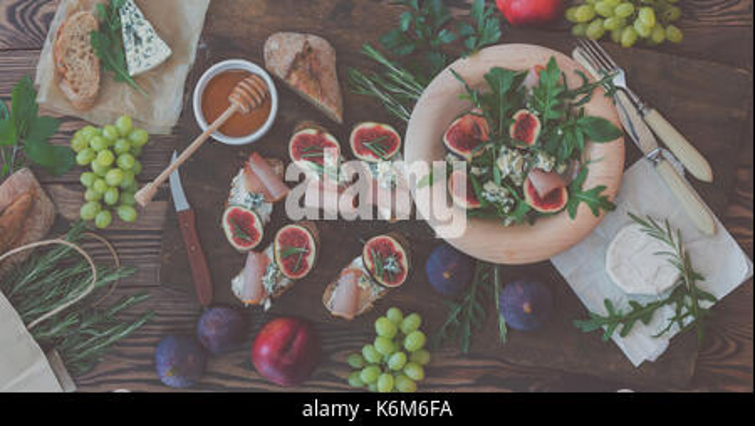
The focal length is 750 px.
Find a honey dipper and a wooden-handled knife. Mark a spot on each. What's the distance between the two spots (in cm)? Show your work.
Honey dipper: pixel (239, 104), depth ≈ 70.4 cm
Wooden-handled knife: pixel (192, 240), depth ≈ 73.8 cm
Difference in the image plane ≈ 13.8 cm
Depth difference = 73.8 - 70.4 = 3.4 cm
Distance = √(difference in the image plane² + depth difference²) = √(13.8² + 3.4²) = 14.2 cm
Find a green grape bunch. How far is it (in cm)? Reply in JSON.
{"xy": [109, 170], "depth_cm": 74.7}
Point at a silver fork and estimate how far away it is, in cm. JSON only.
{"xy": [650, 114], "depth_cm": 70.3}
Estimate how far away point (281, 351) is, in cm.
71.5
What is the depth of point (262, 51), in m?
0.75
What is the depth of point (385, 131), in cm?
72.5
